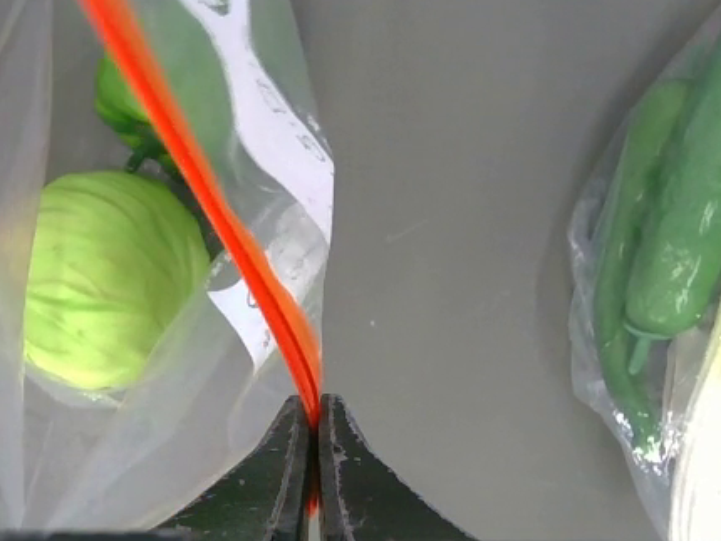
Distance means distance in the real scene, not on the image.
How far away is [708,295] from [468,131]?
0.13 m

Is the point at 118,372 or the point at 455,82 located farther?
the point at 455,82

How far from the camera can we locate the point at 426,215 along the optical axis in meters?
0.33

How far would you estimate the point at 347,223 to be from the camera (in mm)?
339

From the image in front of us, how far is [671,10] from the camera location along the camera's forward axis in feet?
1.04

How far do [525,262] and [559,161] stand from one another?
0.167ft

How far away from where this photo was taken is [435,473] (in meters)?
0.34

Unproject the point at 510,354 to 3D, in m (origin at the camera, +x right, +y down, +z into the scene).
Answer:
(0.075, 0.043, 0.332)

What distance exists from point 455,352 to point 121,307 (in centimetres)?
16.4

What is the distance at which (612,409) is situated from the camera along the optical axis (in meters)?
0.29

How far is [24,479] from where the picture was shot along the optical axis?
1.194 feet

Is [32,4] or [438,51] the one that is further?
[32,4]

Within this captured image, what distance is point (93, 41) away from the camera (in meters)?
0.35

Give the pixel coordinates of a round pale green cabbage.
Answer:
(111, 280)

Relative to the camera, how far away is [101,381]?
0.935 feet

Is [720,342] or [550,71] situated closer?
[720,342]

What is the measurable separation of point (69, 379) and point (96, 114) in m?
0.15

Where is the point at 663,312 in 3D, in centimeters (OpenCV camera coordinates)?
(12.4, 1.7, 27.2)

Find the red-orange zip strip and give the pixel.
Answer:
[188, 163]
